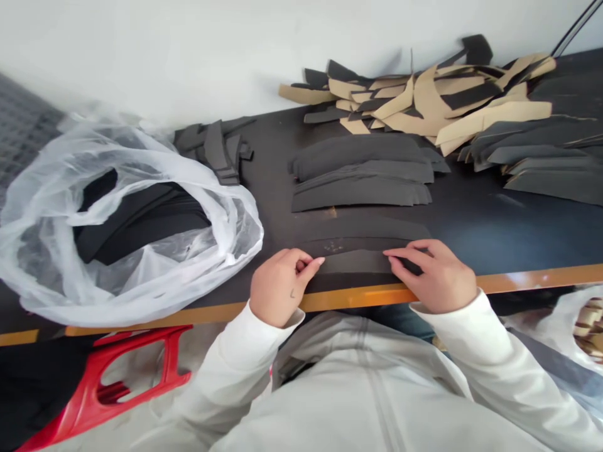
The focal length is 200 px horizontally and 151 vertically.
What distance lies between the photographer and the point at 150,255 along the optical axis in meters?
0.37

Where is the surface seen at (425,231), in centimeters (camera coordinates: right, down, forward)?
(19.1, 1.1, 29.8)

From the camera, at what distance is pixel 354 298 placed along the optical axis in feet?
0.92

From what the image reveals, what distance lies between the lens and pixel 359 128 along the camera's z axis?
0.43 m

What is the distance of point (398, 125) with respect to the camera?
0.40 meters

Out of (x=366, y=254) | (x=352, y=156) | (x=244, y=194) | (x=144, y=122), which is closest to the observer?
(x=366, y=254)

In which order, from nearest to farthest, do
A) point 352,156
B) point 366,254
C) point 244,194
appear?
point 366,254
point 352,156
point 244,194

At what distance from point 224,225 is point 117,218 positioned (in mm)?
194

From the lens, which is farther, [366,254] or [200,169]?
[200,169]

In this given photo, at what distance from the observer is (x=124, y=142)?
1.282ft

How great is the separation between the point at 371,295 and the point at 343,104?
0.53m

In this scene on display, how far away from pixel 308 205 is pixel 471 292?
0.27m

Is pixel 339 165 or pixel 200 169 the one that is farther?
pixel 200 169

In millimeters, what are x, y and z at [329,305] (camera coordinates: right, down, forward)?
(41, 153, 289)

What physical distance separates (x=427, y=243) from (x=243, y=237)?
284mm

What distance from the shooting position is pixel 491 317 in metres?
0.22

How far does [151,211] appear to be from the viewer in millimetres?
366

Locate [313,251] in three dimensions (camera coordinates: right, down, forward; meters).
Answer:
(0.020, 0.055, 0.320)

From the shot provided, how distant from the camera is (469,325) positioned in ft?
0.67

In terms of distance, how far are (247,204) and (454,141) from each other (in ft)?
1.30

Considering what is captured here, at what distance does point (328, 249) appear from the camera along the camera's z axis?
0.32 meters

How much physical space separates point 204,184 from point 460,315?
1.502ft

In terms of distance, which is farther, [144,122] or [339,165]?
[144,122]
